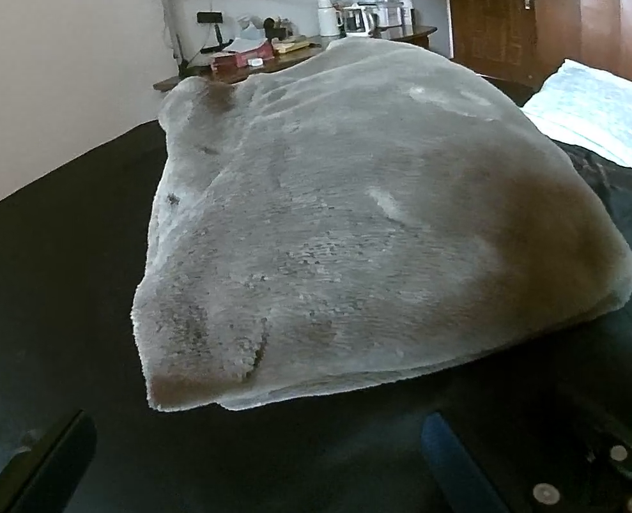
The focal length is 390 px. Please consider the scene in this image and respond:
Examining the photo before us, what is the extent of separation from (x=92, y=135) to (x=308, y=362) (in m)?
1.744

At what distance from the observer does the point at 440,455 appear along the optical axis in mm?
90

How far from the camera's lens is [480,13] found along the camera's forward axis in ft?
11.088

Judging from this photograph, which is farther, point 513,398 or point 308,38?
point 308,38

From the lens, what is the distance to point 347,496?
12.9cm

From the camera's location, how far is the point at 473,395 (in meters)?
0.157

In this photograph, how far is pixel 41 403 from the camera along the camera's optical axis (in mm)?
168

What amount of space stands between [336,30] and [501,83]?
2083 mm

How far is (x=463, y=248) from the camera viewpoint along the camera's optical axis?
0.489ft

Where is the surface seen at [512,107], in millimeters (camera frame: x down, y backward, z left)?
(-96, -213, -127)

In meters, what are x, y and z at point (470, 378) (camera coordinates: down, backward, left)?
(0.055, -0.165, -0.073)

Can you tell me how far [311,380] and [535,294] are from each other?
10.1 cm

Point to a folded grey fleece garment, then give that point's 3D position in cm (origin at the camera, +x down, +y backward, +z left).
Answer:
(363, 243), at (-0.5, -14.9, -1.8)

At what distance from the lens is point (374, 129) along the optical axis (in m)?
0.199

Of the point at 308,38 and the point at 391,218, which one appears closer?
the point at 391,218

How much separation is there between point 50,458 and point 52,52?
5.708ft

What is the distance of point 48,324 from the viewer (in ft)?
0.714

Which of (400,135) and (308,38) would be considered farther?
(308,38)
